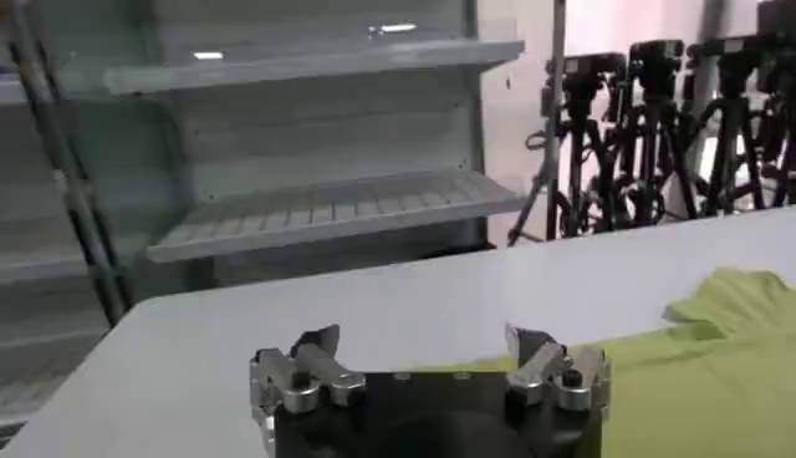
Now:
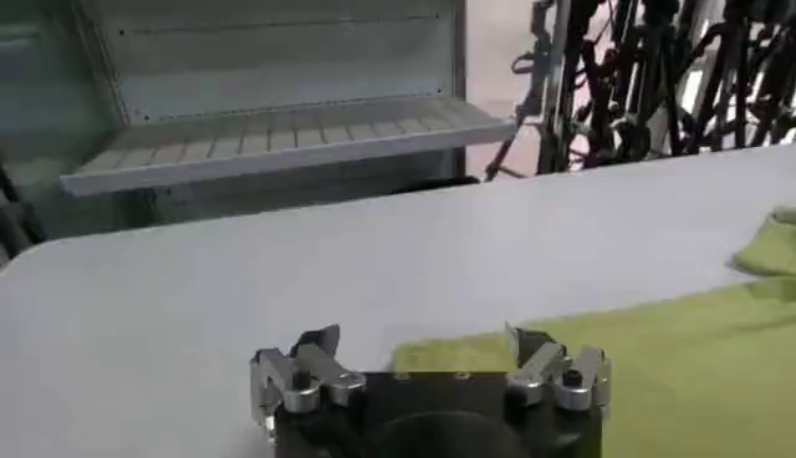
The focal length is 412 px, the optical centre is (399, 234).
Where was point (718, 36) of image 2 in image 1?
[718, 110]
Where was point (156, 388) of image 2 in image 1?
[232, 395]
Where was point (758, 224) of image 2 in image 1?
[700, 281]
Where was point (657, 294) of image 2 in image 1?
[598, 336]
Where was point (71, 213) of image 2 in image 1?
[151, 277]
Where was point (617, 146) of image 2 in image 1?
[630, 210]
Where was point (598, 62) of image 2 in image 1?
[602, 138]
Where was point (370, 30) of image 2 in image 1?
[398, 119]
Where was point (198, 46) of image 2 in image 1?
[256, 138]
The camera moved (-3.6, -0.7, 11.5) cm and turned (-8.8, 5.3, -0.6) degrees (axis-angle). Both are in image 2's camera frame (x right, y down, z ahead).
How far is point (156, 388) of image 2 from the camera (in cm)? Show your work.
Same point in image 1: (232, 395)
Lens distortion: small
Corrected for the turn = (232, 395) rotated by (8.8, -5.3, 0.6) degrees = (194, 329)
Shift in y = 329 − 388 = -59 px
Pixels from centre = 329 − 234 = 95 px
Depth = (focal length × move down − pixels from centre × move ahead) / shift = (412 × (-0.7) − 95 × 11.5) / (-59) = (-288.4 − 1092.5) / (-59) = -1380.9 / (-59) = 23.4 cm
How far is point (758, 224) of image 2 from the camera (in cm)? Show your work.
Same point in image 1: (700, 281)
Lens distortion: small
Corrected for the turn = (700, 281) rotated by (8.8, -5.3, 0.6) degrees = (643, 219)
Shift in x = 643 − 758 = -115 px
Pixels from centre = 643 − 399 = 244 px
Depth = (focal length × move right − pixels from centre × move ahead) / shift = (412 × (-3.6) − 244 × 11.5) / (-115) = (-1483.2 − 2806) / (-115) = -4289.2 / (-115) = 37.3 cm
